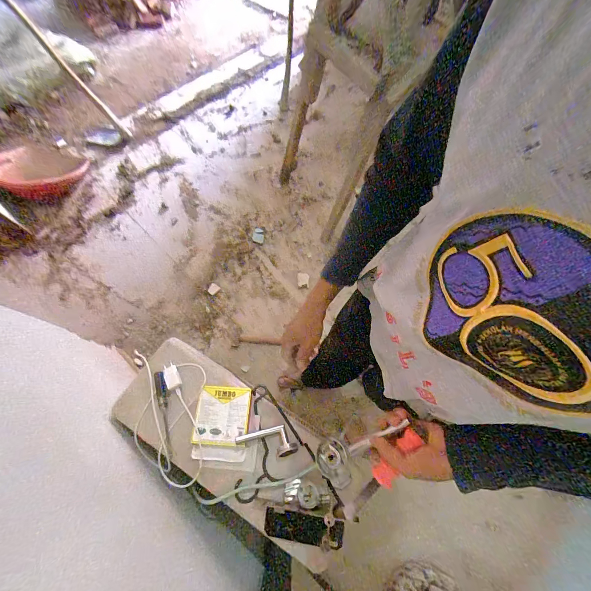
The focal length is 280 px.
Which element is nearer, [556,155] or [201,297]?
[556,155]

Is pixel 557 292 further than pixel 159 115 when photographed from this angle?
No

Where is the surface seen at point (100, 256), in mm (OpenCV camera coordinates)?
(-1012, -201, 1446)

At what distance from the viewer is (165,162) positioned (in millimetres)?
1608

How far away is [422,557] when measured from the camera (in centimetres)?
95.3

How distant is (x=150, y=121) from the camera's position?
1.780m

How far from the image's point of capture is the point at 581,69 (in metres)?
0.150

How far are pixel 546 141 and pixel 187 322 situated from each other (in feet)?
4.377

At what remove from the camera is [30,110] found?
6.071 feet

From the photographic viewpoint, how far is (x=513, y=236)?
194mm

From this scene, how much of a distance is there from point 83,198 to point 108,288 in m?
0.622

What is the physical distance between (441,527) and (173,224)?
5.876 ft

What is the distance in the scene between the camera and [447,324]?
0.866ft

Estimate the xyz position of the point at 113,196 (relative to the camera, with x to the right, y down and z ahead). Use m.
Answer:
(-1.067, -0.584, 1.638)

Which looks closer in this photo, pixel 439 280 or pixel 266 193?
pixel 439 280

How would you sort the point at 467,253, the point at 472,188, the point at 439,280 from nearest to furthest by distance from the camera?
1. the point at 472,188
2. the point at 467,253
3. the point at 439,280

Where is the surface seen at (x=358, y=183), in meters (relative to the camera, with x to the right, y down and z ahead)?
(0.265, -0.474, 1.177)

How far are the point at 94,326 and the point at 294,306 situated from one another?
3.075 ft

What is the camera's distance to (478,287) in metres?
0.235

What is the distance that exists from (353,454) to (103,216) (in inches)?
65.60

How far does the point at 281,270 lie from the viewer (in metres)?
1.411

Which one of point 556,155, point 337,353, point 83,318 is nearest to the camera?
point 556,155

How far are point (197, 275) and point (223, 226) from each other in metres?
0.298
